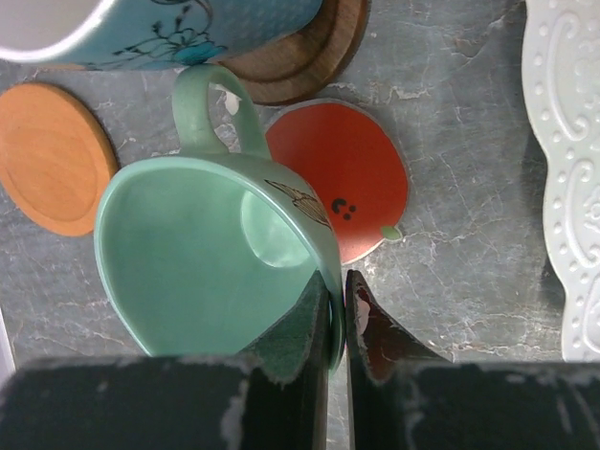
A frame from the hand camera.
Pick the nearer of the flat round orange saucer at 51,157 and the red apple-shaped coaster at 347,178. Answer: Looks like the red apple-shaped coaster.
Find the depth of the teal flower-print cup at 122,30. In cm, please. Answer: Approximately 9.4 cm.
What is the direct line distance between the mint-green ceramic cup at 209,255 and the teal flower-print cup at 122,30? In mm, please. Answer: My estimate is 96 mm.
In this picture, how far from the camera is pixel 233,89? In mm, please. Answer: About 150 mm.
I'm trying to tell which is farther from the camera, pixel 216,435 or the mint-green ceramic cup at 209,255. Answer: The mint-green ceramic cup at 209,255 is further.
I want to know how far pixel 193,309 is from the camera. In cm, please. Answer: Its depth is about 16.6 cm.
